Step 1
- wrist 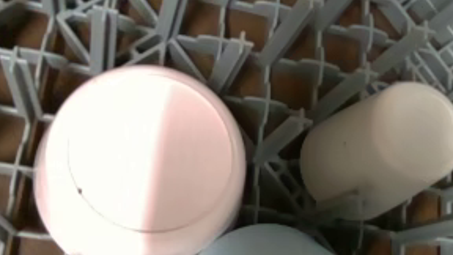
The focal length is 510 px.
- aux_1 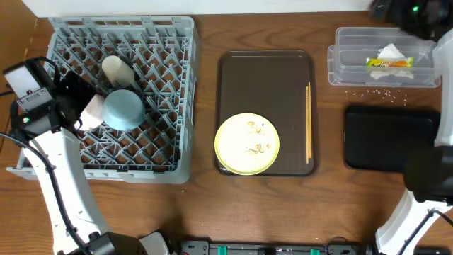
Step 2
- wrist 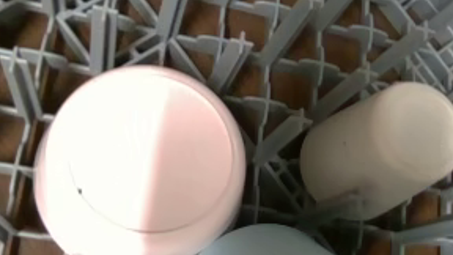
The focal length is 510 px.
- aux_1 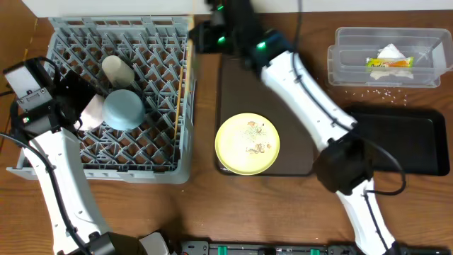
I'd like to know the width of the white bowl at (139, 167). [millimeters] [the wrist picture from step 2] 112 mm
